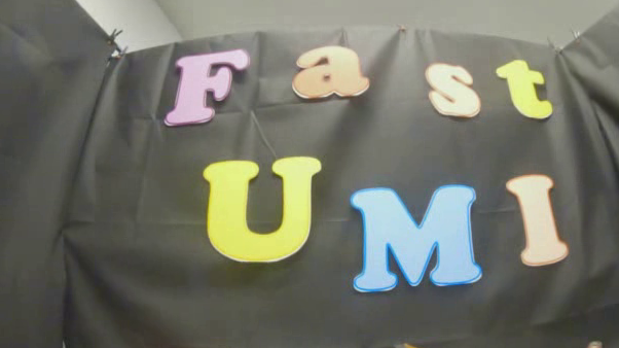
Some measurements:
Along the viewing direction, how far away is the spot at column 547, row 105? A rough figure will do. around 106 centimeters
Please tell me the depth of the spot at column 366, row 60 as seen from the camera. A rough figure will do. around 122 centimeters
The spot at column 363, row 283 and the spot at column 365, row 34: distance? A rough figure will do. around 113 centimeters
Please give distance of the spot at column 520, row 87 from the spot at column 366, row 60. A rough figure will do. around 65 centimeters
What depth would a depth sensor at the camera report for the spot at column 520, row 87? A rough figure will do. around 111 centimeters
What's the range from the camera to the spot at column 363, row 283? A rough figure will do. around 86 centimeters
What's the depth of the spot at column 412, row 314 in this frame? A rough figure will do. around 79 centimeters
How far does the camera sit from the spot at column 365, row 34? A rough figure will do. around 130 centimeters
